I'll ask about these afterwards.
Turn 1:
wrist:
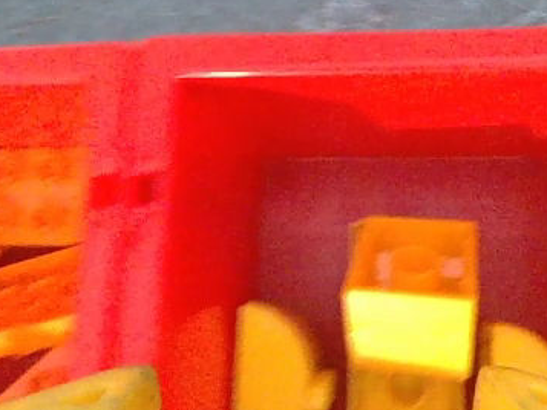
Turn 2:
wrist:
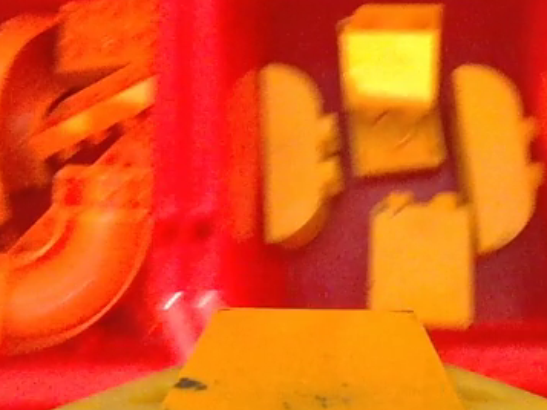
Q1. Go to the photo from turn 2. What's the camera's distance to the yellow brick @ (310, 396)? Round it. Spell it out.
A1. Seven centimetres.

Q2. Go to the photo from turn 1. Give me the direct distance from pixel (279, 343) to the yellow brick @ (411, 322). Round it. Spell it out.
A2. Four centimetres.

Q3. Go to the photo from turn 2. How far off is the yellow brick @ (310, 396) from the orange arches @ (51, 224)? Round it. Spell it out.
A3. Seventeen centimetres.

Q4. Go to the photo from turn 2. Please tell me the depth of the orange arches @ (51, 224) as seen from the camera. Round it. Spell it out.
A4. Twenty-two centimetres.

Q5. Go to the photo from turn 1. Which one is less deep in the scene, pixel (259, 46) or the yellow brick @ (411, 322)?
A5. Pixel (259, 46).

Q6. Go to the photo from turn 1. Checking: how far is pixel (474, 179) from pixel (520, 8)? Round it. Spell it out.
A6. Six centimetres.

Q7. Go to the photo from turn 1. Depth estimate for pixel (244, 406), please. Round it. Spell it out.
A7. Sixteen centimetres.

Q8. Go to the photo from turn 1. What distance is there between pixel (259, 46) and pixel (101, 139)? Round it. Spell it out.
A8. Four centimetres.

